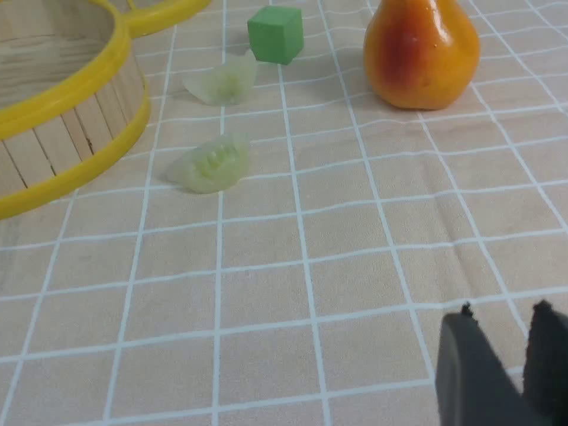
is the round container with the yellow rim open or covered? open
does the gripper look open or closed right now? nearly closed
Camera-to-green cube near (276,32) range? (Unit: m) approximately 0.452 m
distance from the green cube near (276,32) to the pear near (420,53)? (Unit: m) approximately 0.142 m
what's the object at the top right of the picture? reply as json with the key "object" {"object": "pear"}
How distant is point (123,65) from the green dumplings near (210,165)? (Unit: m) approximately 0.100 m
Taking depth into account, what's the distance between point (481,204) and the steamer near (18,148)? (Unit: m) approximately 0.282 m
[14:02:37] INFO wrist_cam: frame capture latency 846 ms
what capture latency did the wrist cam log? the wrist cam logged a capture latency of 846 ms.
